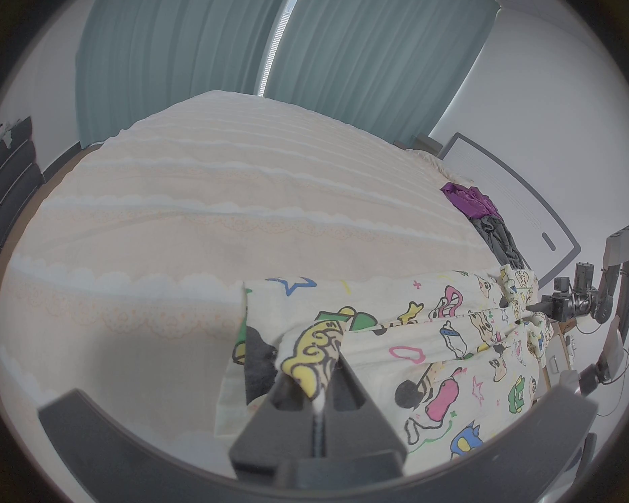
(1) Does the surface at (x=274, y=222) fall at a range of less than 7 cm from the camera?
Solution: No.
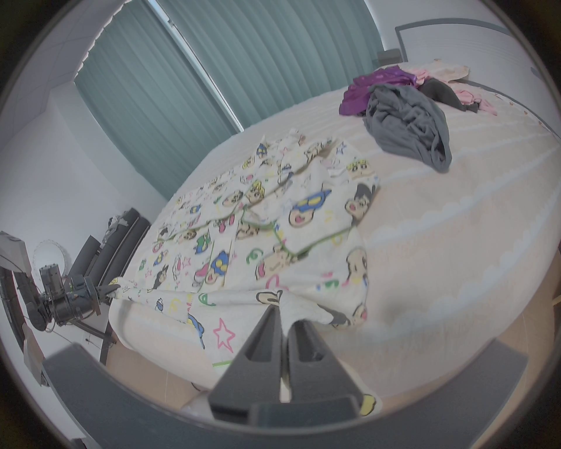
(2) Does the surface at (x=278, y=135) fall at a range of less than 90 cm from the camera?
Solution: Yes.
